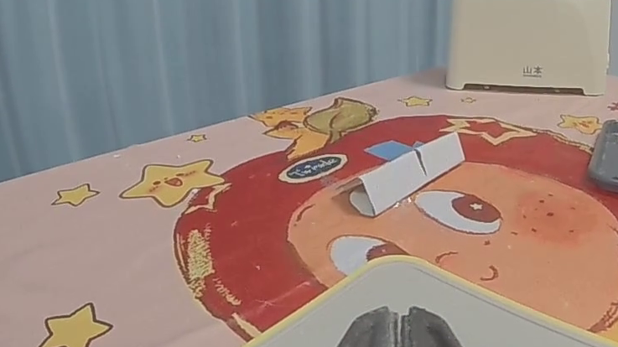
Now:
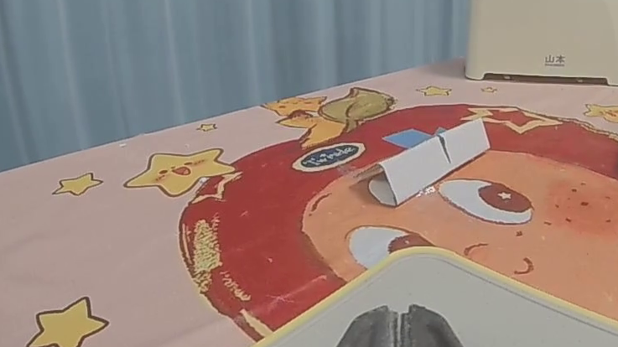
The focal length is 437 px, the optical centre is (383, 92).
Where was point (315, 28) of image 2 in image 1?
[302, 34]
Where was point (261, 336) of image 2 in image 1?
[250, 337]
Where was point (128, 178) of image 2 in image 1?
[123, 188]
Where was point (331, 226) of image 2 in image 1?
[314, 236]
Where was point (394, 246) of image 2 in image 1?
[372, 254]
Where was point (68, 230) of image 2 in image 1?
[69, 240]
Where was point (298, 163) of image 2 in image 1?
[284, 174]
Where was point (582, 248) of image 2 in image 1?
[545, 257]
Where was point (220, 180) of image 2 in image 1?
[211, 191]
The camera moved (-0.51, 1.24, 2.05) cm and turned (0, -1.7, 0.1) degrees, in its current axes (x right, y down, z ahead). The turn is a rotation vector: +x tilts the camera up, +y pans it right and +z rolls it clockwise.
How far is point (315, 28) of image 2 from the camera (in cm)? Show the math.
Match in image 1: (302, 34)
Lens distortion: small
Corrected for the turn = (302, 34) rotated by (0, 1.7, -0.1) degrees = (315, 34)
Disparity in y = 34 - 28 = 6 px, too small to triangulate
Estimated depth ≈ 108.2 cm
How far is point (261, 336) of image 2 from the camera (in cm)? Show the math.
Match in image 1: (250, 337)
Lens distortion: too large to triangulate
Estimated depth ≈ 16.2 cm
